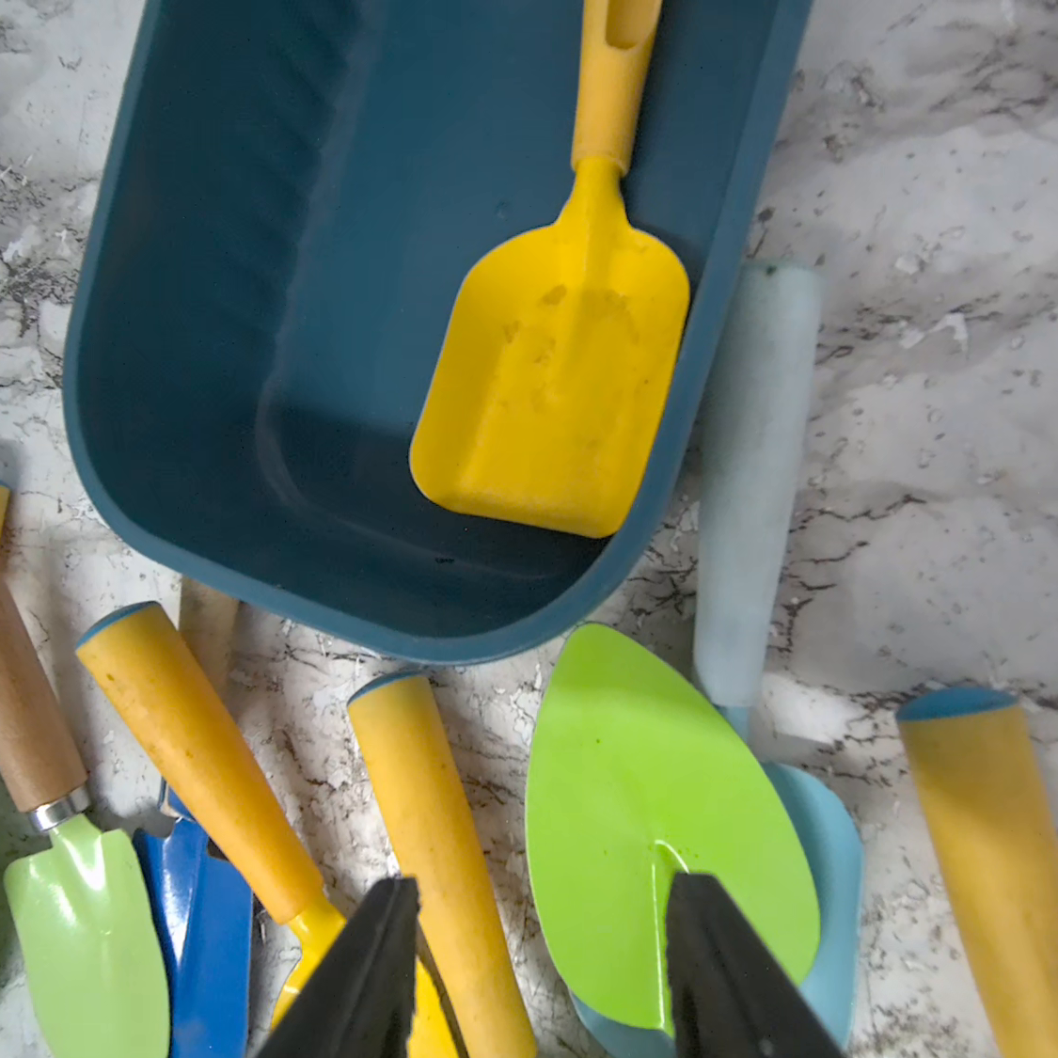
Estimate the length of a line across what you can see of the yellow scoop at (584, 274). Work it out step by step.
Real size ≈ 12.1 cm
Edge pixels: (508, 520), (643, 87)
Size in pixels = √((643 − 508)² + (520 − 87)²) = 454 px
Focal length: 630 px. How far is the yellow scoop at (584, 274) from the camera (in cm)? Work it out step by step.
Distance = focal length × real size / size in pixels = 630 × 12.1 / 454 = 16.8 cm
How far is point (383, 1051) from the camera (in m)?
0.079
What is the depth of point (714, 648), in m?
0.159
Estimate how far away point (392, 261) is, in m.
0.212
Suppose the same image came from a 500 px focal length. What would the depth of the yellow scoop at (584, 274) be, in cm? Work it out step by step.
Distance = focal length × real size / size in pixels = 500 × 12.1 / 454 = 13.3 cm
